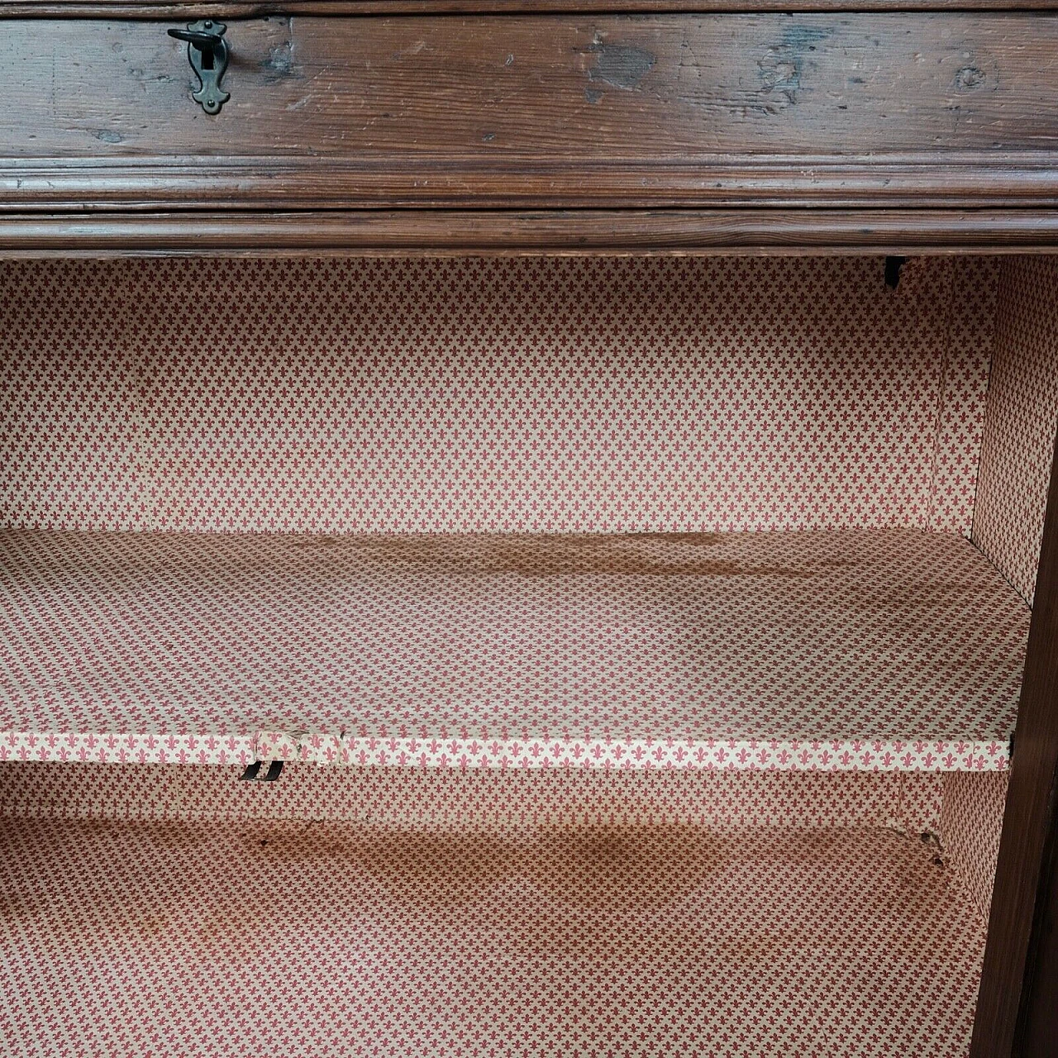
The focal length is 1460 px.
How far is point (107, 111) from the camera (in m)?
1.159
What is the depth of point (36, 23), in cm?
114.4
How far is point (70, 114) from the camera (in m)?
1.160
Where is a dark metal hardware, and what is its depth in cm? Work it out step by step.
Pixel: (207, 60)
Edges: (200, 21), (215, 113)
Apparent span = sqrt((215 - 200)^2 + (113 - 21)^2) = 93 px
Physical span: about 7.3 cm
Depth = focal length * physical span / apparent span = 1460 * 7.3 / 93 = 114.6 cm
